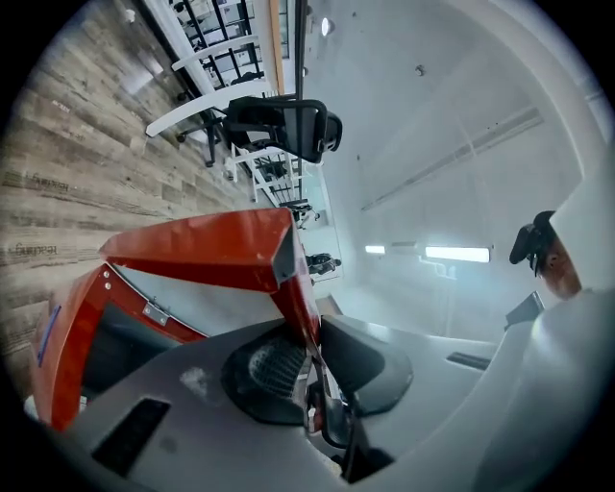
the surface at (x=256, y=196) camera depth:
2.5 metres.
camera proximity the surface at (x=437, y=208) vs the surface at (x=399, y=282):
The surface at (x=437, y=208).
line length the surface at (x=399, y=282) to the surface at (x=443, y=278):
2.1 metres.
